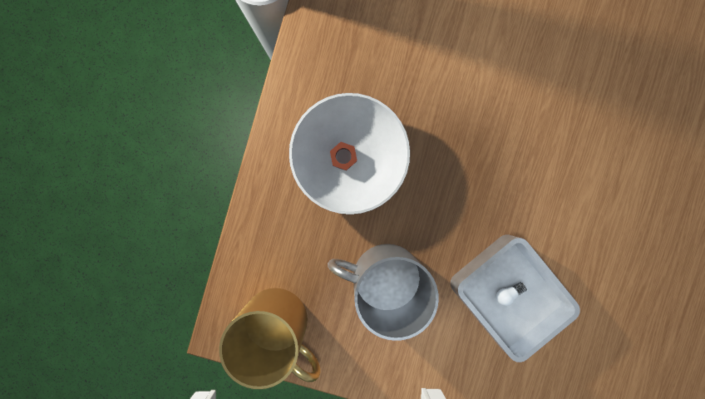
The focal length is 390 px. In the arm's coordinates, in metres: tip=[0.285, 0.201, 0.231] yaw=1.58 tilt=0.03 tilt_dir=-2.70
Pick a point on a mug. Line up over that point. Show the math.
Mug: pixel (391, 291)
Where the gripper would land: (336, 266)
Offset right in the image ≈ 0.071 m
Offset up in the image ≈ -0.049 m
Image right, in the arm's axes = (cos(yaw), sin(yaw)) = (cos(1.58), sin(1.58)) = (-0.009, 1.000)
Image up, in the arm's axes = (-sin(yaw), cos(yaw)) = (-1.000, -0.009)
Move = offset right × image right + offset up × image up = 0.071 × (-0.009, 1.000) + (-0.049) × (-1.000, -0.009) = (0.048, 0.071) m
New position = tip + move = (0.285, 0.201) + (0.048, 0.071) = (0.333, 0.272) m
Length of the move = √(0.048² + 0.071²) = 0.086 m
Already lined up (within 0.02 m)? 0.086 ≥ 0.02, so no
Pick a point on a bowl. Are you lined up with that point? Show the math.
Bowl: pixel (369, 143)
Where the gripper would land: (336, 266)
Offset right in the image ≈ 0.041 m
Offset up in the image ≈ 0.148 m
Image right, in the arm's axes = (cos(yaw), sin(yaw)) = (cos(1.58), sin(1.58)) = (-0.009, 1.000)
Image up, in the arm's axes = (-sin(yaw), cos(yaw)) = (-1.000, -0.009)
Move = offset right × image right + offset up × image up = 0.041 × (-0.009, 1.000) + 0.148 × (-1.000, -0.009) = (-0.148, 0.040) m
New position = tip + move = (0.285, 0.201) + (-0.148, 0.040) = (0.137, 0.241) m
Length of the move = √((-0.148)² + 0.040²) = 0.153 m
Lined up (within 0.02 m)? 0.153 ≥ 0.02, so no
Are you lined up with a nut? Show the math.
Nut: pixel (343, 147)
Where the gripper would land: (336, 266)
Offset right in the image ≈ 0.007 m
Offset up in the image ≈ 0.141 m
Image right, in the arm's axes = (cos(yaw), sin(yaw)) = (cos(1.58), sin(1.58)) = (-0.009, 1.000)
Image up, in the arm's axes = (-sin(yaw), cos(yaw)) = (-1.000, -0.009)
Move = offset right × image right + offset up × image up = 0.007 × (-0.009, 1.000) + 0.141 × (-1.000, -0.009) = (-0.141, 0.006) m
New position = tip + move = (0.285, 0.201) + (-0.141, 0.006) = (0.144, 0.207) m
Length of the move = √((-0.141)² + 0.006²) = 0.141 m
Lined up (within 0.02 m)? 0.141 ≥ 0.02, so no
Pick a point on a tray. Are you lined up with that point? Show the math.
Tray: pixel (528, 308)
Where the gripper would land: (336, 266)
Offset right in the image ≈ 0.255 m
Offset up in the image ≈ -0.072 m
Image right, in the arm's axes = (cos(yaw), sin(yaw)) = (cos(1.58), sin(1.58)) = (-0.009, 1.000)
Image up, in the arm's axes = (-sin(yaw), cos(yaw)) = (-1.000, -0.009)
Move = offset right × image right + offset up × image up = 0.255 × (-0.009, 1.000) + (-0.072) × (-1.000, -0.009) = (0.070, 0.256) m
New position = tip + move = (0.285, 0.201) + (0.070, 0.256) = (0.355, 0.457) m
Length of the move = √(0.070² + 0.256²) = 0.265 m
Lined up (within 0.02 m)? 0.265 ≥ 0.02, so no
